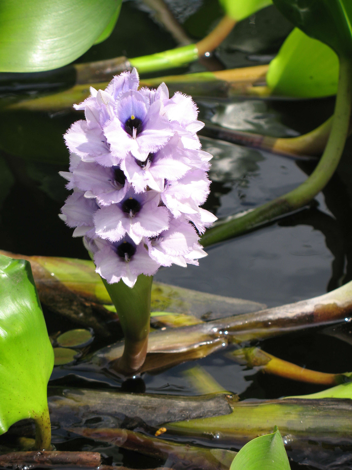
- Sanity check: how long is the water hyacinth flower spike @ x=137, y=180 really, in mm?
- 104 millimetres
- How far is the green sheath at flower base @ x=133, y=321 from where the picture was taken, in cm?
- 34.0 centimetres
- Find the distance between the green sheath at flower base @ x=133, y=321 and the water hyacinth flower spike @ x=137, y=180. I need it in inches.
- 3.3 inches
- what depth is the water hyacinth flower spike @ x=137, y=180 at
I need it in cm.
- 29.7 centimetres
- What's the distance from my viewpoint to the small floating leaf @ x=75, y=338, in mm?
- 393 millimetres
